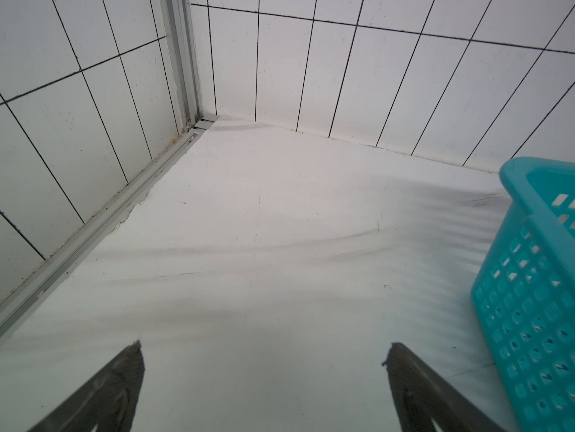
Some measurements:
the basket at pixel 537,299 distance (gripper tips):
168 millimetres
